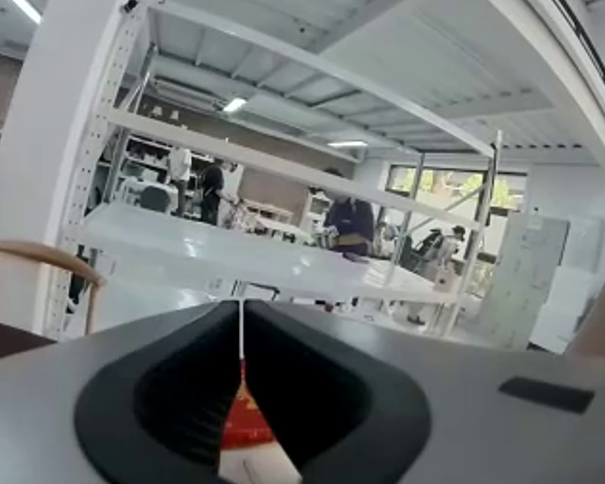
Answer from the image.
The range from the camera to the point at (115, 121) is 73 cm.
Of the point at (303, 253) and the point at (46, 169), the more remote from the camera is the point at (303, 253).
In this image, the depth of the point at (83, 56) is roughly 54 cm.
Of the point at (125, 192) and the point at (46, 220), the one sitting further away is the point at (125, 192).
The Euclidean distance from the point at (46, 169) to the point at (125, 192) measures 368 cm.
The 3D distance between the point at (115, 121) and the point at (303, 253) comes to 118 cm.
